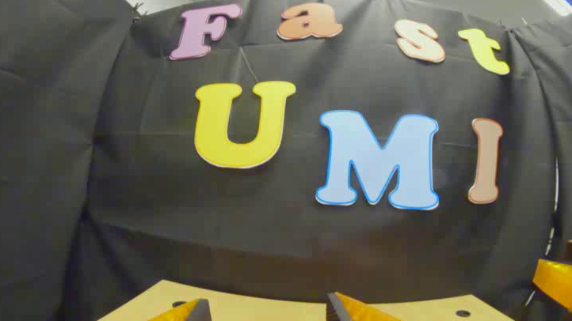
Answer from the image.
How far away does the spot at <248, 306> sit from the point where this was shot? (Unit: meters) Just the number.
0.638

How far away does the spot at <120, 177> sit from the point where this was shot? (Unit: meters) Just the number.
0.853

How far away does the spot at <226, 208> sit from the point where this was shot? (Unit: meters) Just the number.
0.797

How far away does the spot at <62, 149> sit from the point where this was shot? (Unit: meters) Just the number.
0.735

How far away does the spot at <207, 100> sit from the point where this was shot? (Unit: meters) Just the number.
0.895

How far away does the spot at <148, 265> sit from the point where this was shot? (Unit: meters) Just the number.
0.775

